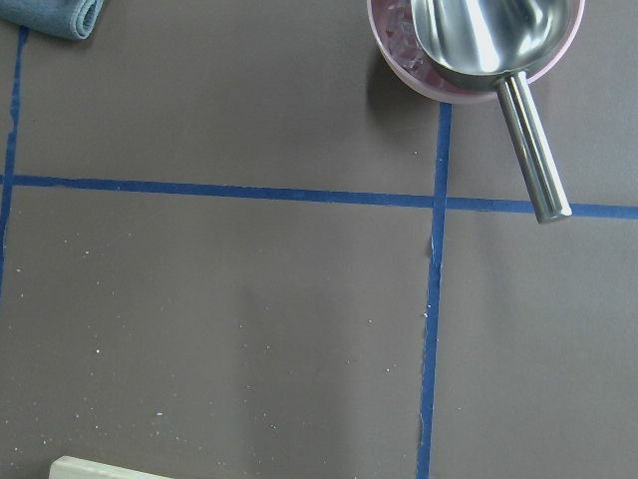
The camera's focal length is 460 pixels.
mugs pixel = can't see any mugs
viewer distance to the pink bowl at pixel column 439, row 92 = 323mm
